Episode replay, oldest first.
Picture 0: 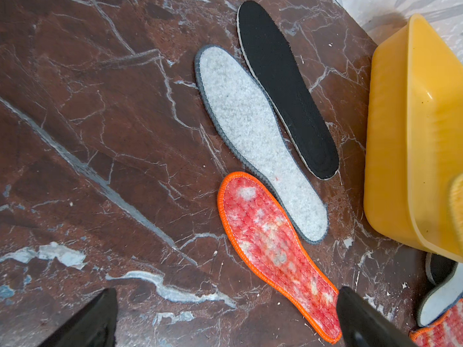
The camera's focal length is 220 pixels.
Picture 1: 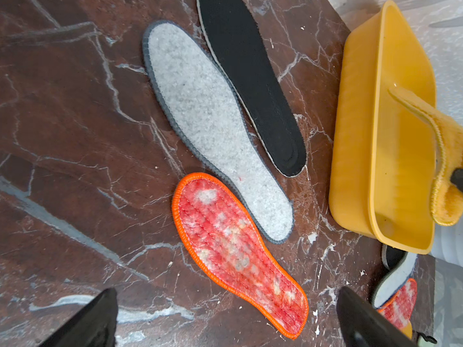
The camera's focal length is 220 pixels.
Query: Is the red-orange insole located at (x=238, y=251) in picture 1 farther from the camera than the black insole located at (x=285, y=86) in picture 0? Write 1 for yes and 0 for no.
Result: 0
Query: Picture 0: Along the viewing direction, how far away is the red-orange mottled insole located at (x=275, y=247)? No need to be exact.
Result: Around 10 inches
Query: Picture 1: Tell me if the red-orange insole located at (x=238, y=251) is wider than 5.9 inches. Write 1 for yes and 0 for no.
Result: 0
